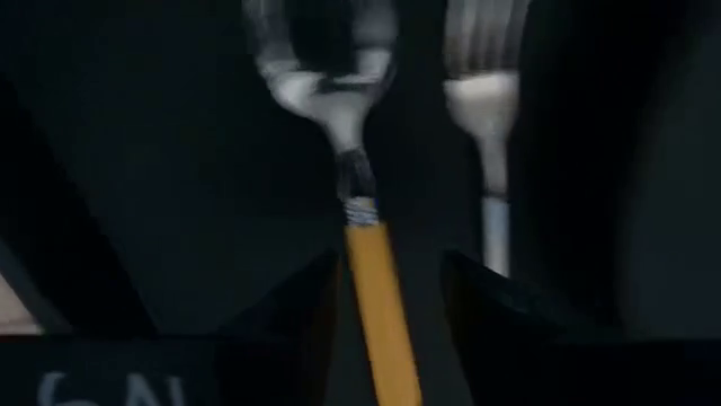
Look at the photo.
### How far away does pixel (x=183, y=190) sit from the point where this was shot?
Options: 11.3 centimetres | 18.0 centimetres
11.3 centimetres

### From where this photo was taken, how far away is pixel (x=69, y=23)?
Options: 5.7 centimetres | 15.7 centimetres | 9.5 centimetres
9.5 centimetres

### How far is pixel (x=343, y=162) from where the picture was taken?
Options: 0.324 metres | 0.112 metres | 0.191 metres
0.112 metres

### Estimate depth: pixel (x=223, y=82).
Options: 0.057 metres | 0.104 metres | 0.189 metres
0.104 metres

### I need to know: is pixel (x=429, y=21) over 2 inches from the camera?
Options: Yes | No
Yes

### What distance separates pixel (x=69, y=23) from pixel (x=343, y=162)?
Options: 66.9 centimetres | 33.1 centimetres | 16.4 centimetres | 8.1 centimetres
8.1 centimetres

